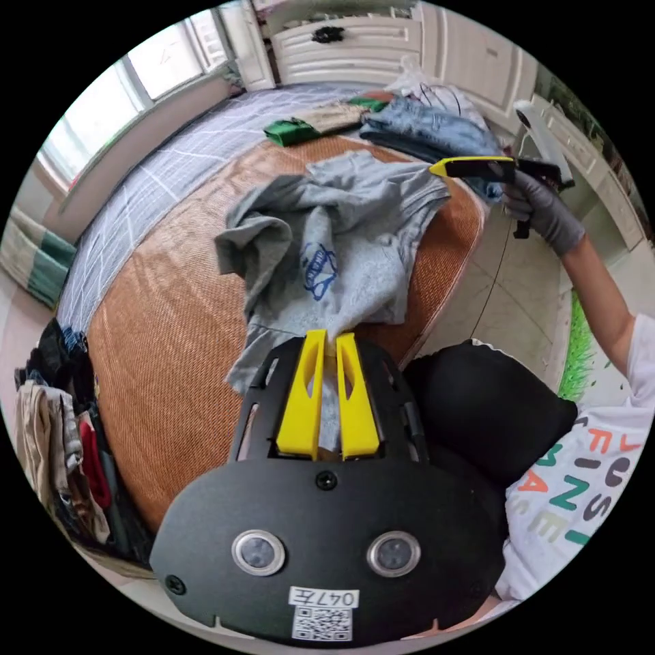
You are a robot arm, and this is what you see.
The spot at pixel 256,178 sits 58.4 cm from the camera.
Taking depth into account, the spot at pixel 172,232 and the spot at pixel 256,178 are 41.4 cm apart.
The distance between the lens and the spot at pixel 177,443 is 36.9 cm.
Comparing the spot at pixel 235,298 with the spot at pixel 497,270, the nearer to the camera is the spot at pixel 235,298.
